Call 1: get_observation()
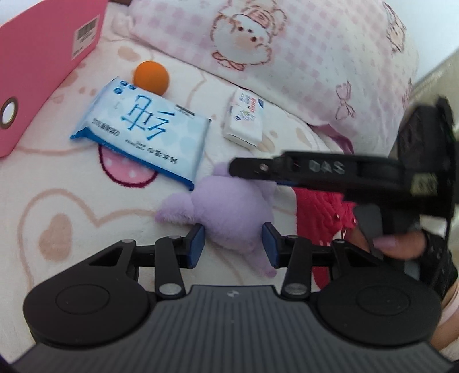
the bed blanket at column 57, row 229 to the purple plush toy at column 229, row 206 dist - 131 millimeters
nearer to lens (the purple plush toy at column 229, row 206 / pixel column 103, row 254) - pixel column 103, row 254
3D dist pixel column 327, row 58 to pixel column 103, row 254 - 397 millimeters
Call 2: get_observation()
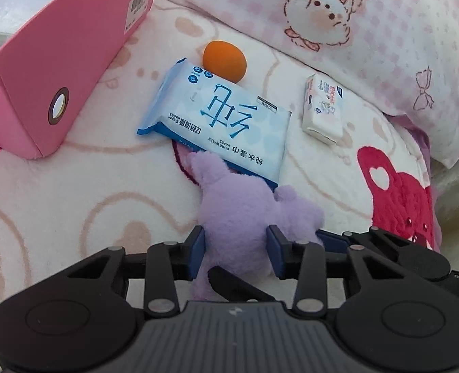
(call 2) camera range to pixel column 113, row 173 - 169 millimeters
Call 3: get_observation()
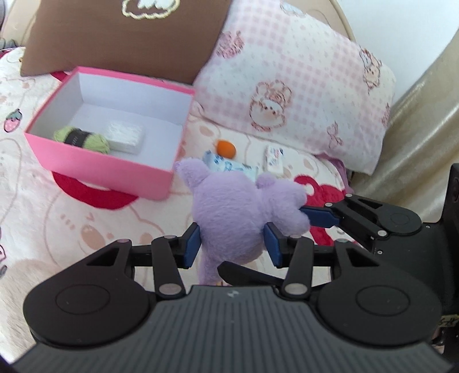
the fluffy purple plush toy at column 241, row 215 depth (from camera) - 148 millimeters
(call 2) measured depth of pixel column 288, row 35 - 271 millimeters
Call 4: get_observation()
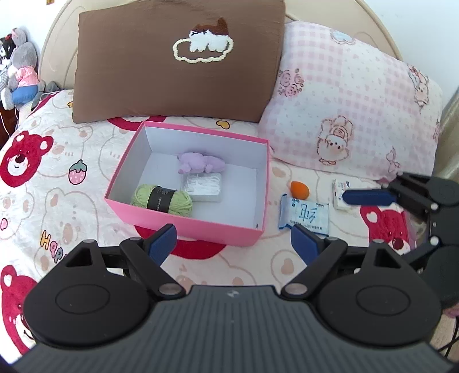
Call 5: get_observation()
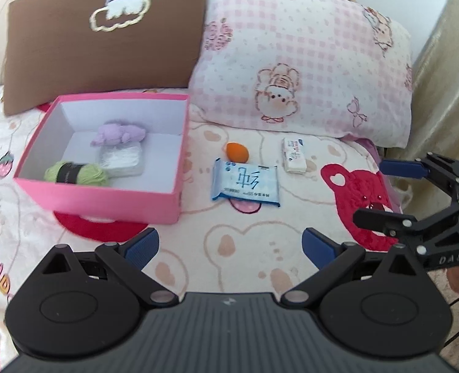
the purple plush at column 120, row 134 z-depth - 393 millimeters
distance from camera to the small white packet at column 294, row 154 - 464 millimeters
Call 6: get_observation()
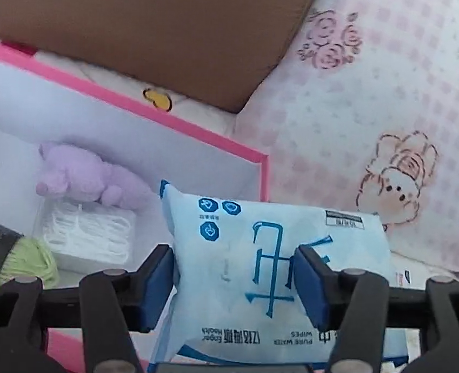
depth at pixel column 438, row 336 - 69 millimeters
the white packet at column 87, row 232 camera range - 333 millimeters
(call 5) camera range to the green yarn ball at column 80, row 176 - 311 millimeters
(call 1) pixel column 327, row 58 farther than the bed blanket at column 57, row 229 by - 191 millimeters
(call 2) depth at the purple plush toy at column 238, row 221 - 148 millimeters
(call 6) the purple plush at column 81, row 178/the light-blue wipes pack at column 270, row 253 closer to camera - the light-blue wipes pack
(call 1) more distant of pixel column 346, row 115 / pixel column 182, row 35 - pixel column 346, row 115
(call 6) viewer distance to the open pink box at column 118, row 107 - 336 millimeters
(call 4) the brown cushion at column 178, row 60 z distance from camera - 475 millimeters
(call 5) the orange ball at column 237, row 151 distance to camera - 433 millimeters
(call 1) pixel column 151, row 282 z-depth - 129 millimeters
